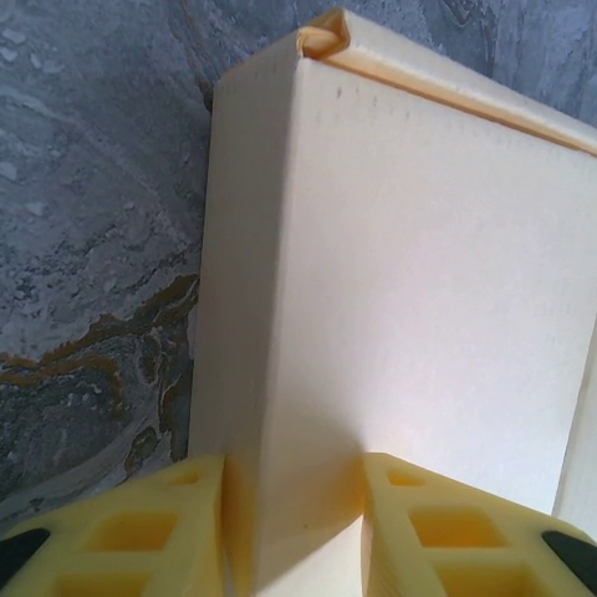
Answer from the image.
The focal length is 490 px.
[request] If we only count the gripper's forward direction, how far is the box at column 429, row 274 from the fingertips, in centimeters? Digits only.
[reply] 1.5
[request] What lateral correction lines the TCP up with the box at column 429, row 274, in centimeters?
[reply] 2.5 to the right
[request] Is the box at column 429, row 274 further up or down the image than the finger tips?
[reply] up
